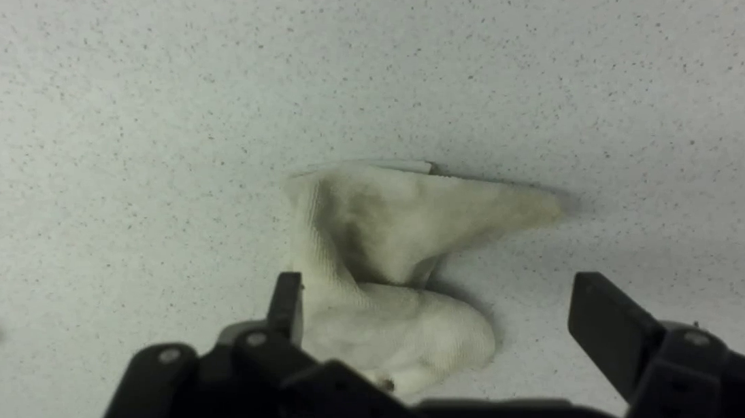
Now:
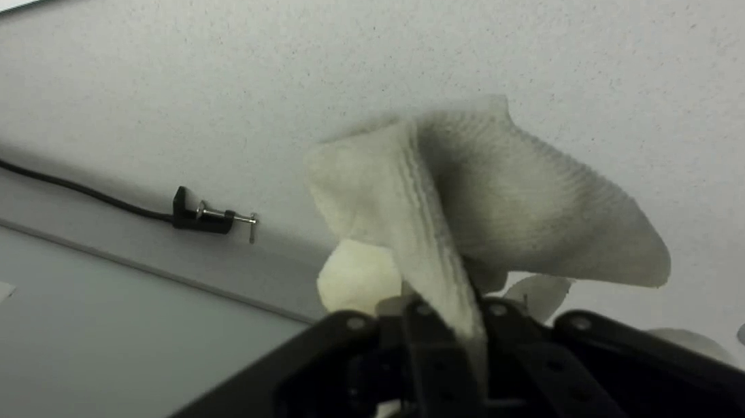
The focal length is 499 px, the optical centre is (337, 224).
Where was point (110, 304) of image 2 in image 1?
out of view
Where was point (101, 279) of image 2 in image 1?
out of view
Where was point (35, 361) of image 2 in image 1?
out of view
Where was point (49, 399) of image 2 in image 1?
out of view
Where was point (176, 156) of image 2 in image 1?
out of view
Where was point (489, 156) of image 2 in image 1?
moved
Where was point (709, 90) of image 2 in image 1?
out of view
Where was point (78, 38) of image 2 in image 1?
out of view
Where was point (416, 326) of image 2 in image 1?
on the gripper
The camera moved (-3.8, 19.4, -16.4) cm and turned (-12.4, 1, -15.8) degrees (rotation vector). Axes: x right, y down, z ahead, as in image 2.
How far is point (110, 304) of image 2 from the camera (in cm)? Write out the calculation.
Same point in image 1: out of view, so can't triangulate
Estimated depth ~ 62.9 cm
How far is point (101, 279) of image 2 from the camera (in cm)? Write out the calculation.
Same point in image 1: out of view, so can't triangulate
Estimated depth ~ 65.2 cm
